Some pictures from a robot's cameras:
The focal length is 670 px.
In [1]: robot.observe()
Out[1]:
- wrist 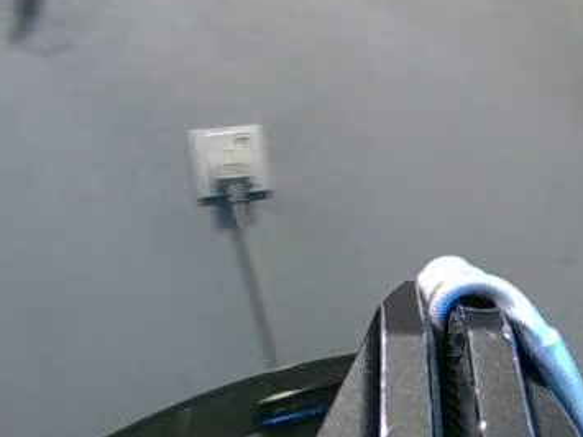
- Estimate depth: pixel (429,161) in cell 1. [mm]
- ~859 mm
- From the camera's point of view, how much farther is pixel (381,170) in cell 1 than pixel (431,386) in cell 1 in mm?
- ~770 mm
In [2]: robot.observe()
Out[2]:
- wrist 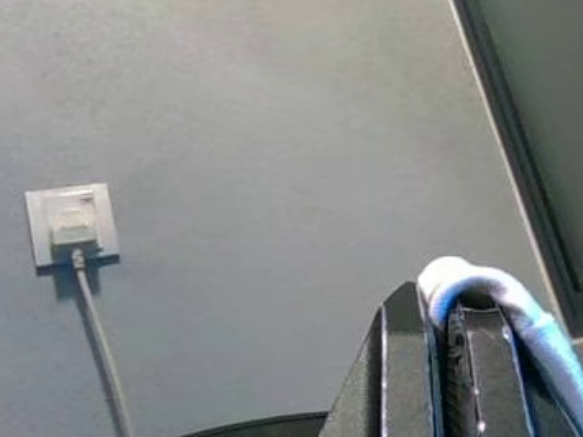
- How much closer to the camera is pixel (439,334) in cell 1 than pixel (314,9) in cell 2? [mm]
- 870 mm
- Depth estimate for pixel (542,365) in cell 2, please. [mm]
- ~83 mm
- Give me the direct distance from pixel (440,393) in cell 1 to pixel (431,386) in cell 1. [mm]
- ~3 mm
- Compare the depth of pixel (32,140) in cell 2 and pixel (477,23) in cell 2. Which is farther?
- pixel (477,23) in cell 2
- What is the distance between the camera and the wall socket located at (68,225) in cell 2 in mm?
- ~761 mm
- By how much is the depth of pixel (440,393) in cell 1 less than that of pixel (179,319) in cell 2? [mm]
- 685 mm
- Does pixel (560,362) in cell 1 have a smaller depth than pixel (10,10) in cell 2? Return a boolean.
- true
